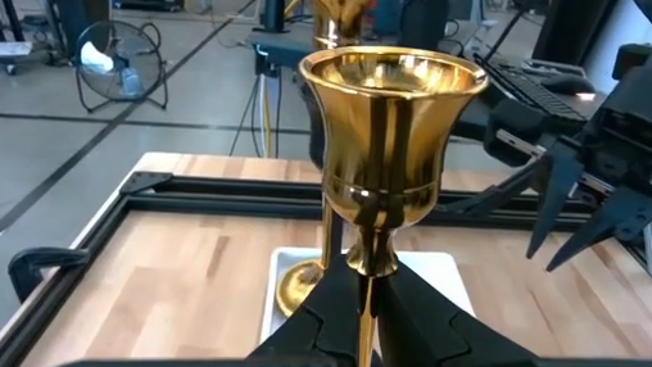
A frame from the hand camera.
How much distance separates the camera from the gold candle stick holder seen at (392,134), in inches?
~3.1 in
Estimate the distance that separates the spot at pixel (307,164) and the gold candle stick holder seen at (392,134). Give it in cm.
~66.8 cm
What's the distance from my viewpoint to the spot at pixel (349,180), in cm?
~8.6 cm
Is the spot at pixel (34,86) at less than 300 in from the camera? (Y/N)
Y
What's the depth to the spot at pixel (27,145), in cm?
~260.6 cm
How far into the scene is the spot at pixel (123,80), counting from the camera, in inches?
~125.8 in
